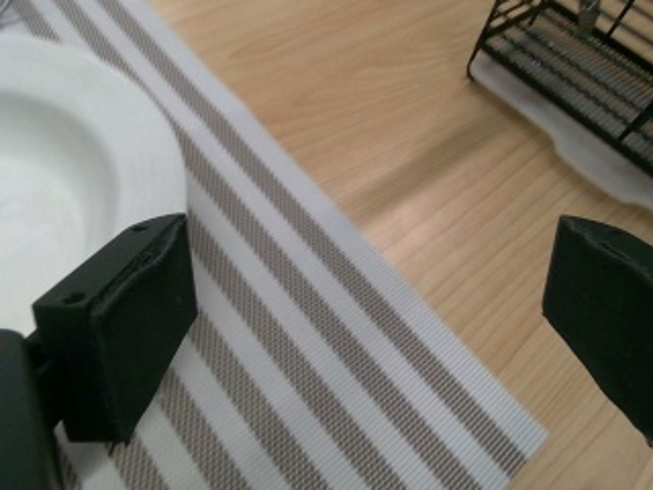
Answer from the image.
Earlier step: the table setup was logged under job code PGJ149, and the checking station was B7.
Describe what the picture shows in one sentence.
Two black gripper fingers are open above a wooden surface with a striped placemat, a white dish and part of a black wire rack or basket.
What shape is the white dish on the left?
The white dish looks round.
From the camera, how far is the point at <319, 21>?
roughly 11.7 inches
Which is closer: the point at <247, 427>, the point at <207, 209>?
the point at <247, 427>
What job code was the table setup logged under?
Job code PGJ149
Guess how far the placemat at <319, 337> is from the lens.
roughly 7.5 inches
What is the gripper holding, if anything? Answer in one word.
Nothing
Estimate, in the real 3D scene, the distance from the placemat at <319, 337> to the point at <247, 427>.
roughly 1.8 inches
